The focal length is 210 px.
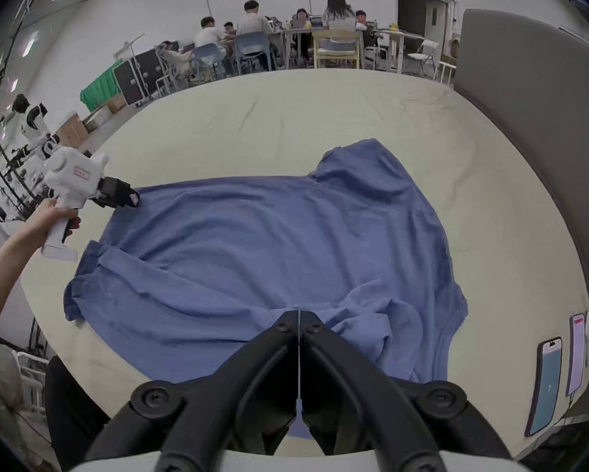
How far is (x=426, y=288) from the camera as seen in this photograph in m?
0.216

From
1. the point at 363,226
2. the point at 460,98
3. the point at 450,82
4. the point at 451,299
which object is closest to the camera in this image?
the point at 451,299

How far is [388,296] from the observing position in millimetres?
216

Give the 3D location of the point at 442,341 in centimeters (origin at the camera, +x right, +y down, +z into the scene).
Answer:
(17.3, 12.6, 18.1)

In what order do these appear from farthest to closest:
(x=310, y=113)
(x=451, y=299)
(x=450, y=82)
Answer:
(x=450, y=82), (x=310, y=113), (x=451, y=299)

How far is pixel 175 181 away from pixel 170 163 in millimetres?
100

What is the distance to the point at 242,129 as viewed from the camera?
1.629ft

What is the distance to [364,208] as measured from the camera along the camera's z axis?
299 mm

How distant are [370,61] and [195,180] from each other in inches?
160.11

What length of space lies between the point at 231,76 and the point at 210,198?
12.996 ft

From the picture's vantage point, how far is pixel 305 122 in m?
0.479

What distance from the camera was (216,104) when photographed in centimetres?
67.4

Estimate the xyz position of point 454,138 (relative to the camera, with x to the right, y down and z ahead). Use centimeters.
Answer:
(43.2, -25.8, 40.4)

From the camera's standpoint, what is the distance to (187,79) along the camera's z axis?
282.7 cm

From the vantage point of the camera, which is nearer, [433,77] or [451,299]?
[451,299]

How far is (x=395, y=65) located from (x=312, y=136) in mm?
4110

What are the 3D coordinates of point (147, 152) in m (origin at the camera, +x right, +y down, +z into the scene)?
(-0.486, -0.271, 0.534)

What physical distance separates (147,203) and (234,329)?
1.135 ft

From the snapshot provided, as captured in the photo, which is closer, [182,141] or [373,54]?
[182,141]

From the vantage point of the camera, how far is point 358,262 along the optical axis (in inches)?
10.03

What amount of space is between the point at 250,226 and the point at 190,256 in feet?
0.336

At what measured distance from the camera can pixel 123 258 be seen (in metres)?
0.290
